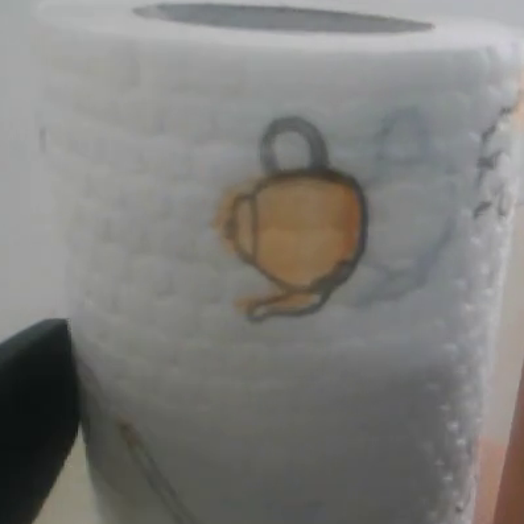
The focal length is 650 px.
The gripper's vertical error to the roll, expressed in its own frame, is 1.9 inches up.
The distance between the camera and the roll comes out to 3.1 inches.
